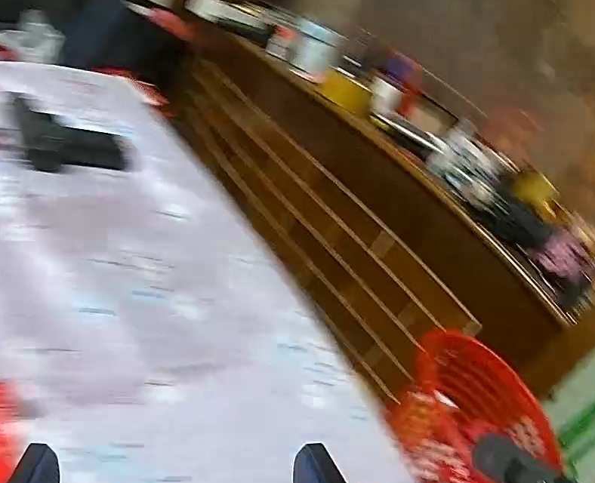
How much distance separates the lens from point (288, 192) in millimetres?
916

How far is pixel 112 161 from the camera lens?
0.43 m

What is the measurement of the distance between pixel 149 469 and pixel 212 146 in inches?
38.49

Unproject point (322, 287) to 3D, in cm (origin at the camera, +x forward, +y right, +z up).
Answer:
(86.7, 4.6, -8.4)

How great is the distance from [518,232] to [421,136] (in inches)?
9.58

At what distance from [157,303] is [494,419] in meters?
0.39

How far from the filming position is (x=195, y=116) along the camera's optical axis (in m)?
1.20

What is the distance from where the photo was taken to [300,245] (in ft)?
2.94

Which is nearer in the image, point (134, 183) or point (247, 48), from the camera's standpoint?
point (134, 183)

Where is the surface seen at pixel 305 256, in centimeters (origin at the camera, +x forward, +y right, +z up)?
(89.1, 1.5, -2.9)

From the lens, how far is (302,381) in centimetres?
32.4

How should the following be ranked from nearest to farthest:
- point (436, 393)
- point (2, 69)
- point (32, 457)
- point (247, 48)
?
point (32, 457)
point (436, 393)
point (2, 69)
point (247, 48)

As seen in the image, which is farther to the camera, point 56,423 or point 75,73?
point 75,73

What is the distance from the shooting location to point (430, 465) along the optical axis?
0.33 metres

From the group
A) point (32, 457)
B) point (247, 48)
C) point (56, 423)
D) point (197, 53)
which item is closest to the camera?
point (32, 457)

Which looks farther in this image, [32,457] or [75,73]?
[75,73]

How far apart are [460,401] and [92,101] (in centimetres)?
57.1

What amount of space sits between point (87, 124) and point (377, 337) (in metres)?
0.57

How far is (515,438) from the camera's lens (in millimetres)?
443

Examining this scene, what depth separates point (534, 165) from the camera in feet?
2.49

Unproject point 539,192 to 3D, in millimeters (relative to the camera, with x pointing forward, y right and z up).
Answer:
(659, 383, 92)

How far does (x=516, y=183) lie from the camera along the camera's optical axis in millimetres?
701

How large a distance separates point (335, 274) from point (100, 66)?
0.87 m
